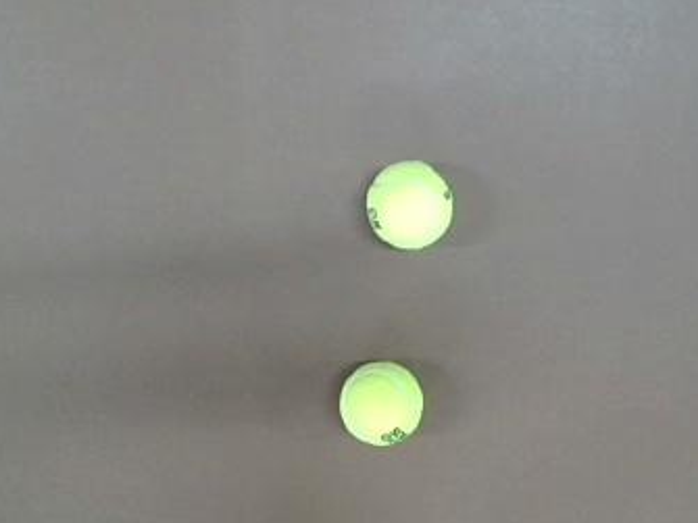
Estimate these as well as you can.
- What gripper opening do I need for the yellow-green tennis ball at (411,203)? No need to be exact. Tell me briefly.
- Best guess: 7 centimetres.
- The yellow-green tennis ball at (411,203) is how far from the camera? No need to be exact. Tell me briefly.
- 60 centimetres, roughly.
